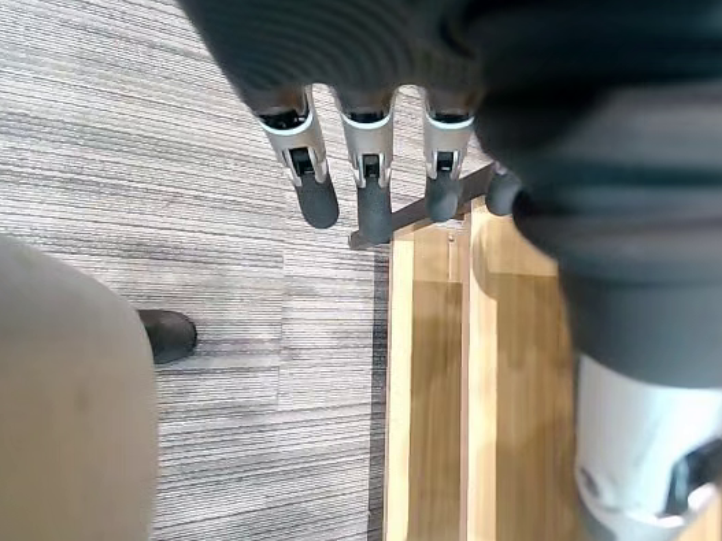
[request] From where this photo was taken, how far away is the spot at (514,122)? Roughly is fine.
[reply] 5 centimeters
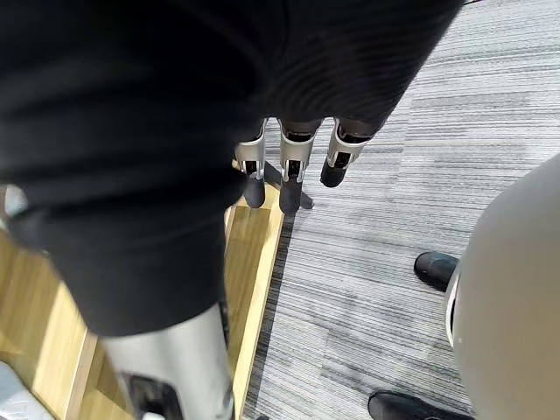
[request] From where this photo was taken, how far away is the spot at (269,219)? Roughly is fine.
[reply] 60 centimeters
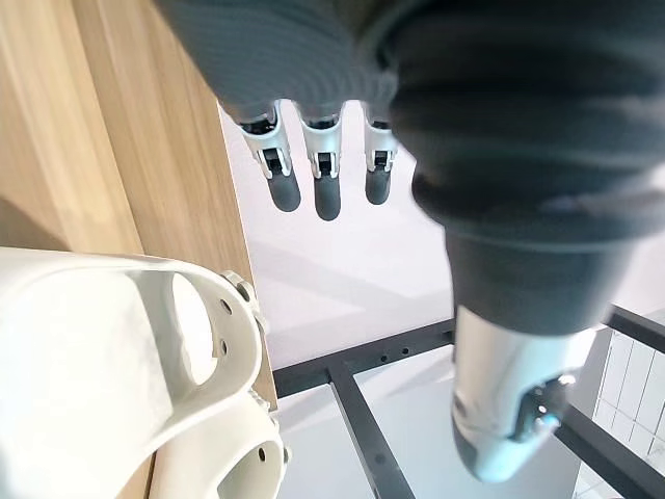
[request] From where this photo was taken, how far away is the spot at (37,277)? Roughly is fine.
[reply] 8 centimeters
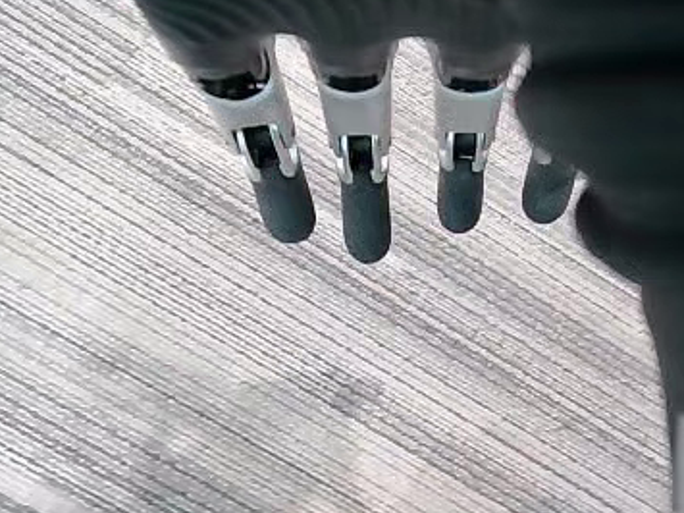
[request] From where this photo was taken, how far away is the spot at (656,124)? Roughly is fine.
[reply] 5 centimeters
